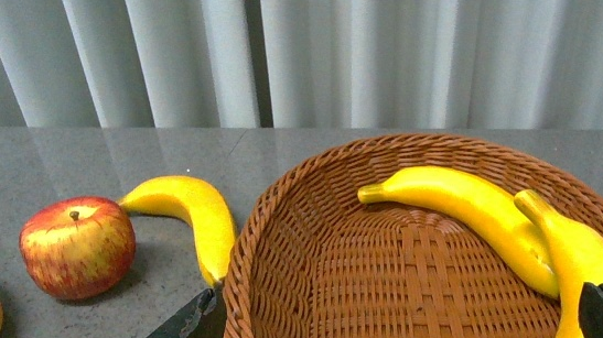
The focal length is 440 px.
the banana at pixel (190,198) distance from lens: 39.0cm.
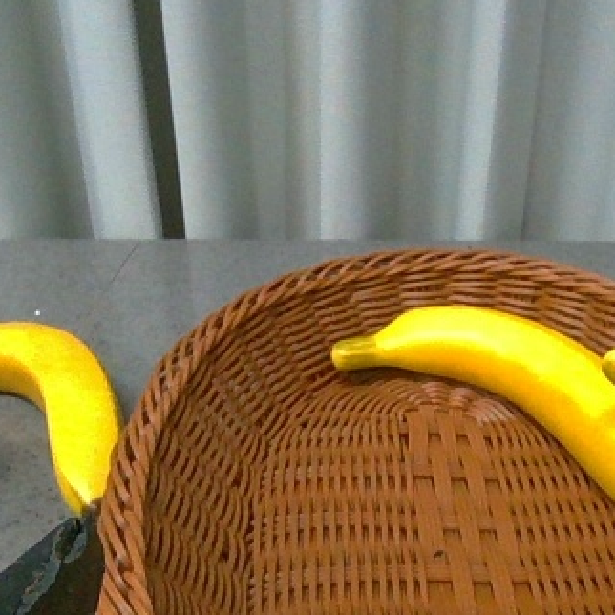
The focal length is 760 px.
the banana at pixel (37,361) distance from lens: 39.1cm.
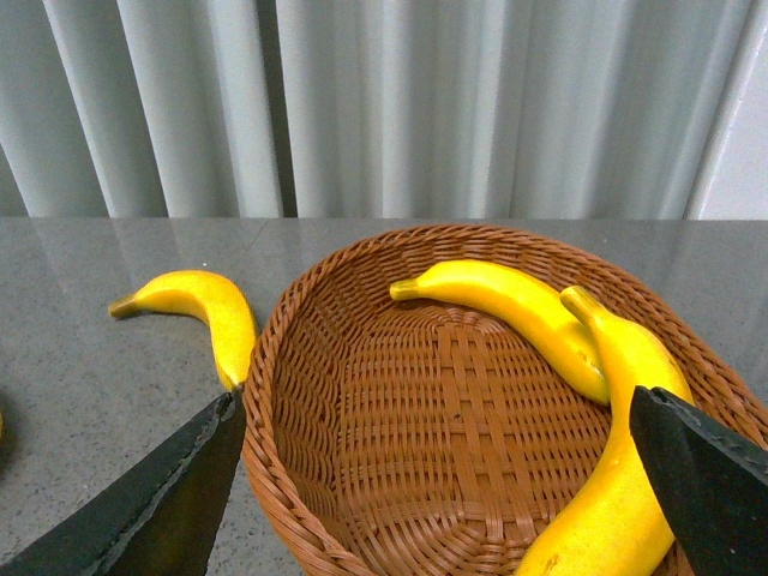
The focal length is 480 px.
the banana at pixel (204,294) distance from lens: 39.0cm.
